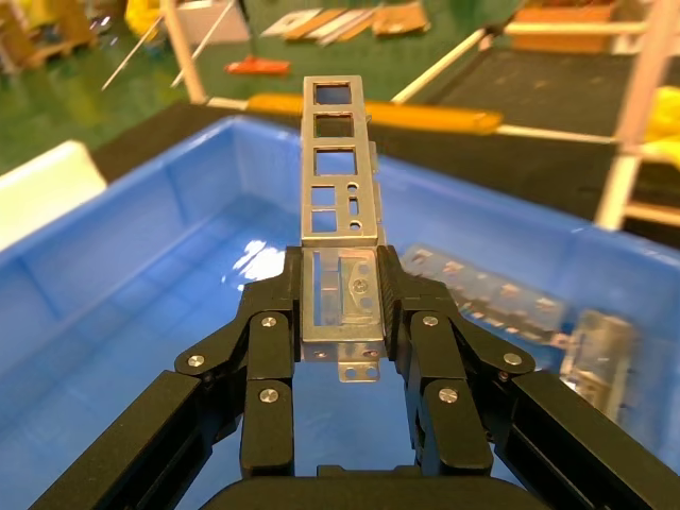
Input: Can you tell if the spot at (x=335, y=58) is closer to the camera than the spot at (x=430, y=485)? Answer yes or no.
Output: no
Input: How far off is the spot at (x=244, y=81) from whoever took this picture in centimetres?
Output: 398.2 cm
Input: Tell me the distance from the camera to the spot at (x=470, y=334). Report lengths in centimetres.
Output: 11.7 cm
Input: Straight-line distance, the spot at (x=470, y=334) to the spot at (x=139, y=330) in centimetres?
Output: 26.3 cm
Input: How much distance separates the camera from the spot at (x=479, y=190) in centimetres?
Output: 32.5 cm
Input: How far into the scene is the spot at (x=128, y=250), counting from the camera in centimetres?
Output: 34.1 cm
